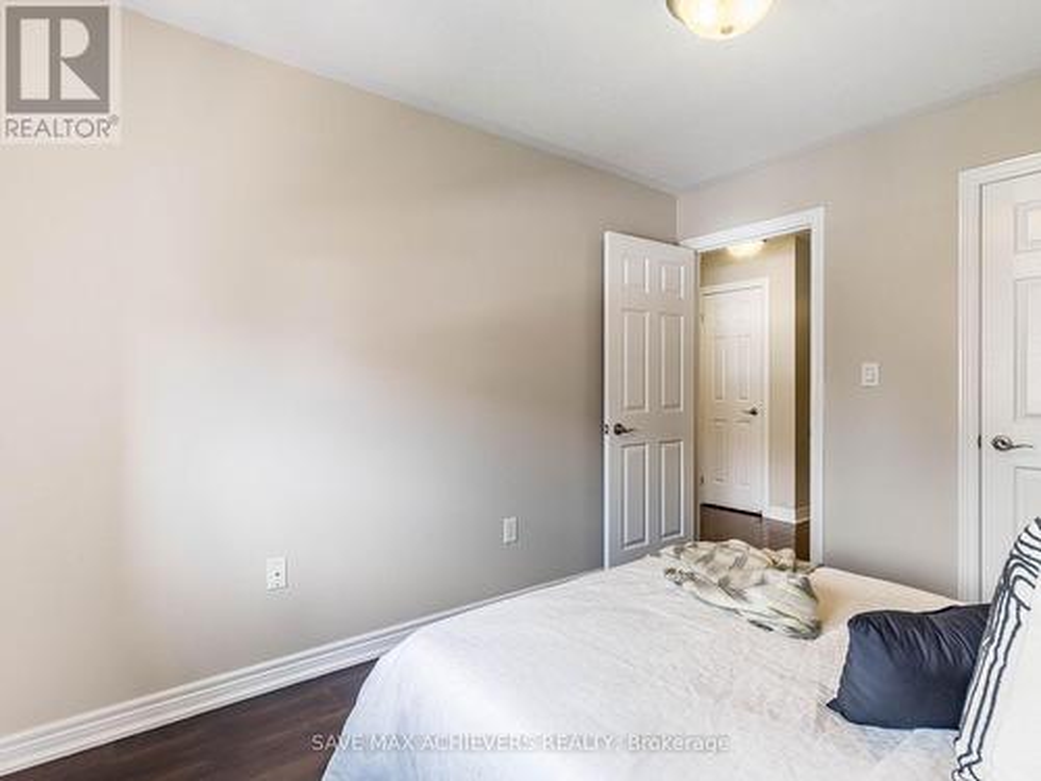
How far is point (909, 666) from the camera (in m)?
0.954
